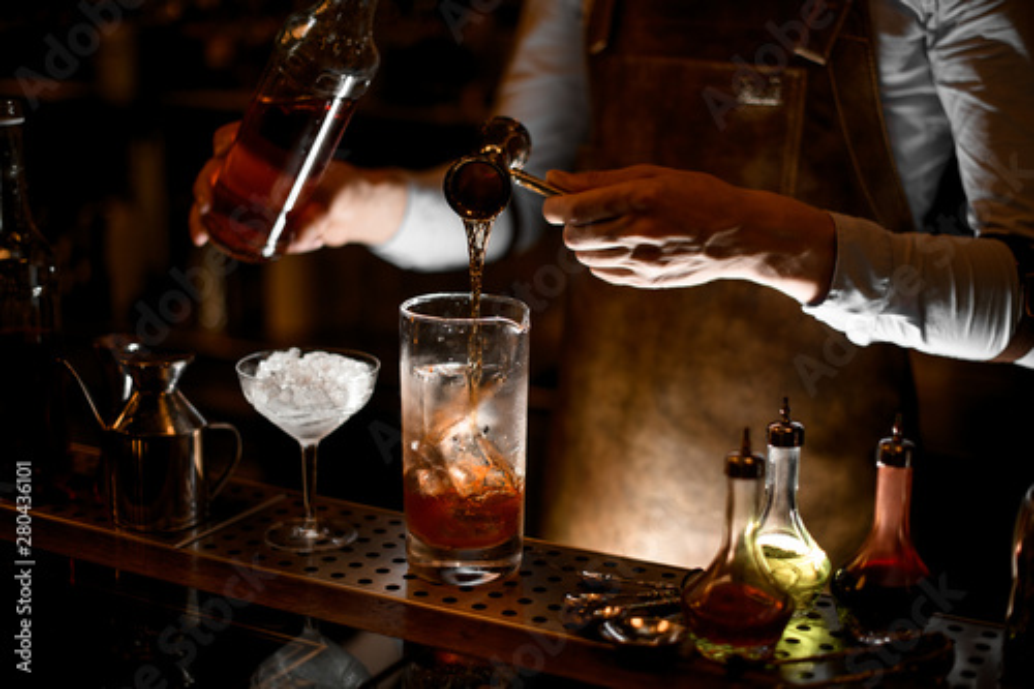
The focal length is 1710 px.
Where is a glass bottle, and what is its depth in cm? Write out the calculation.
Pixel: (737, 576)
Opposite edges: (728, 658), (747, 431)
Span in the image = √((747 − 728)² + (658 − 431)²) = 228 px
Actual span ≈ 13.7 cm
Distance = focal length × actual span ÷ span in the image = 1710 × 13.7 ÷ 228 = 102.8 cm
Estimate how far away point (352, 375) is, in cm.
119.9
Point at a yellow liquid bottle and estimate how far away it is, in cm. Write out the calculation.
Pixel: (786, 520)
Opposite edges: (784, 400), (801, 613)
Span in the image = √((801 − 784)² + (613 − 400)²) = 214 px
Actual span ≈ 13.6 cm
Distance = focal length × actual span ÷ span in the image = 1710 × 13.6 ÷ 214 = 108.7 cm
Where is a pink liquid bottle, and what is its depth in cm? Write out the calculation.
Pixel: (886, 555)
Opposite edges: (873, 642), (900, 418)
Span in the image = √((900 − 873)² + (642 − 418)²) = 226 px
Actual span ≈ 13.9 cm
Distance = focal length × actual span ÷ span in the image = 1710 × 13.9 ÷ 226 = 105.2 cm
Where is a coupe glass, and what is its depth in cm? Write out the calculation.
Pixel: (309, 423)
Opposite edges: (307, 350), (309, 551)
Span in the image = √((309 − 307)² + (551 − 350)²) = 201 px
Actual span ≈ 14.0 cm
Distance = focal length × actual span ÷ span in the image = 1710 × 14.0 ÷ 201 = 119.1 cm
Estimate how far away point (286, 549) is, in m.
1.187
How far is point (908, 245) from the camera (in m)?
1.286
